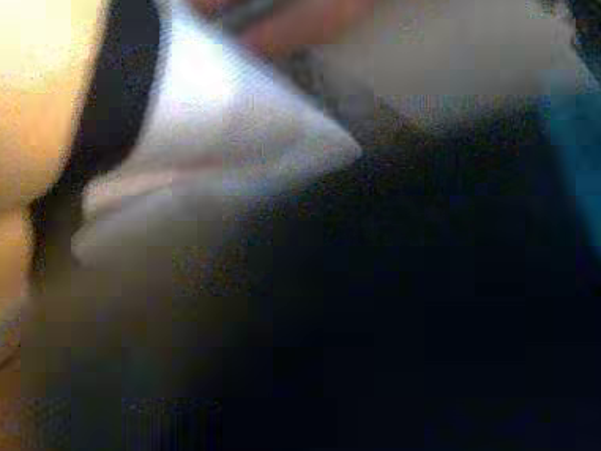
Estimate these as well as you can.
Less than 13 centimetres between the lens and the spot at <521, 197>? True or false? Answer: true
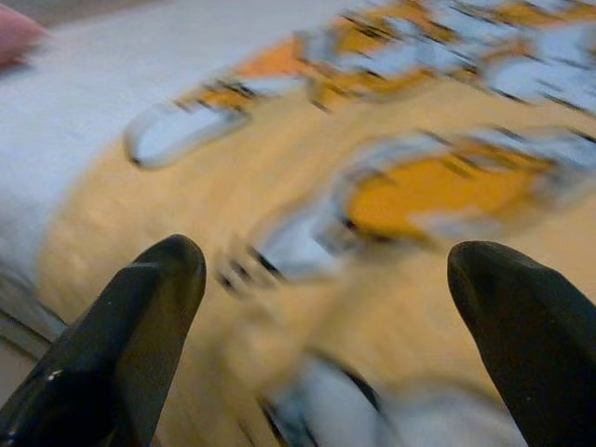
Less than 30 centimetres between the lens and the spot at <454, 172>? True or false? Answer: true
